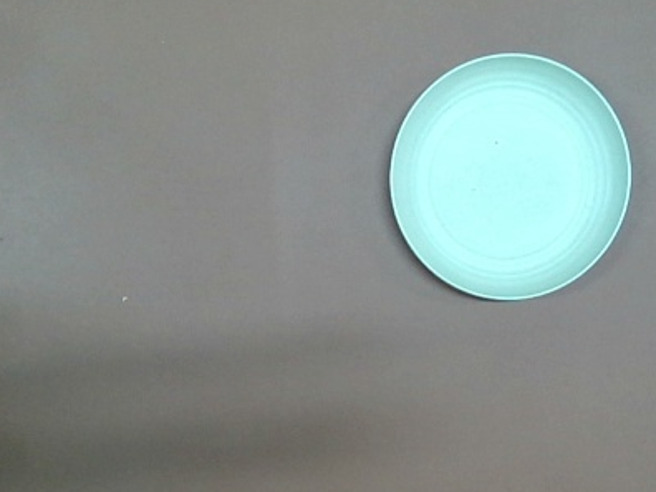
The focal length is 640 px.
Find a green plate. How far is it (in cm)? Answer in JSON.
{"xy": [511, 174], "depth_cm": 61.6}
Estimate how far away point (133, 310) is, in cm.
62.9
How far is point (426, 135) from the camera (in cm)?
60.6
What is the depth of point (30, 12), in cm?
59.2
